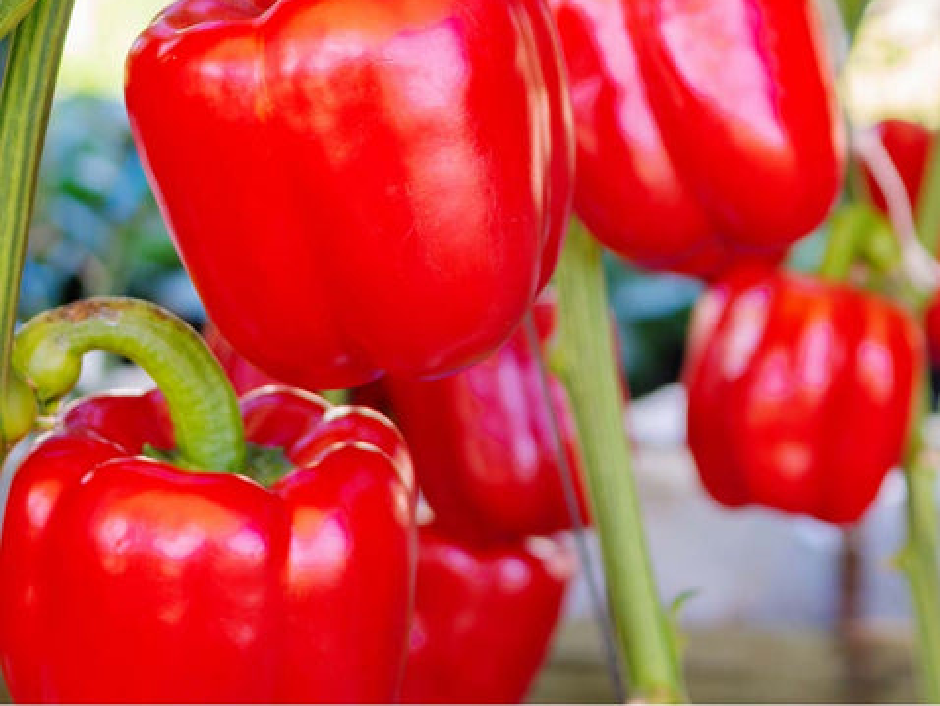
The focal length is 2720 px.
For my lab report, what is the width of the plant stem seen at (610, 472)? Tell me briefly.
Best guess: 0.4in.

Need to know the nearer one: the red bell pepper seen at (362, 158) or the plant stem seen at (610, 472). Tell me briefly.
The red bell pepper, I think.

